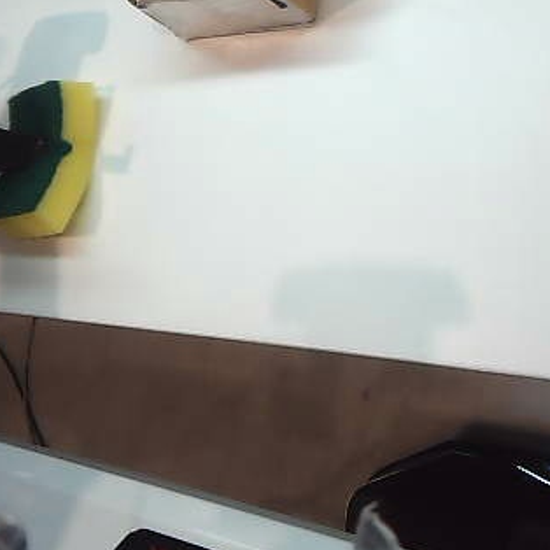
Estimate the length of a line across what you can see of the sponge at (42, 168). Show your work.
Real span ≈ 10.8 cm
Endpoints: (23, 237), (67, 80)
Span in pixels = √((67 - 23)² + (237 - 80)²) = 163 px
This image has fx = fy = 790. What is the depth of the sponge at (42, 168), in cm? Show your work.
Depth = focal length · real span / span in pixels = 790 · 10.8 / 163 = 52.3 cm
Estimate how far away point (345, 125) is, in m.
0.416
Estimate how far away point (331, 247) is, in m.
0.407
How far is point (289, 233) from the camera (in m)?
0.424
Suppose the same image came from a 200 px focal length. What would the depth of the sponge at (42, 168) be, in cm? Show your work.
Depth = focal length · real span / span in pixels = 200 · 10.8 / 163 = 13.3 cm
